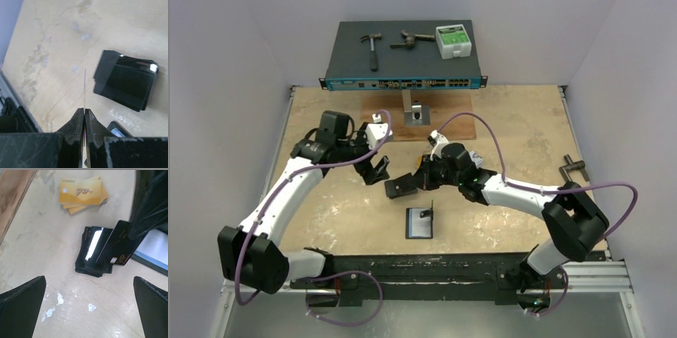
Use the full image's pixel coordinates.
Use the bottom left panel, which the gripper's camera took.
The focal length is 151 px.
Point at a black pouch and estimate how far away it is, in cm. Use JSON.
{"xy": [92, 252], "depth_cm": 30.5}
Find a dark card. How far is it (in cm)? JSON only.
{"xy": [117, 245], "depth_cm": 23.1}
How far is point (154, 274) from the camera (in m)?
0.33
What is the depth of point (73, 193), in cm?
31.2
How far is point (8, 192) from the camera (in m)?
0.32
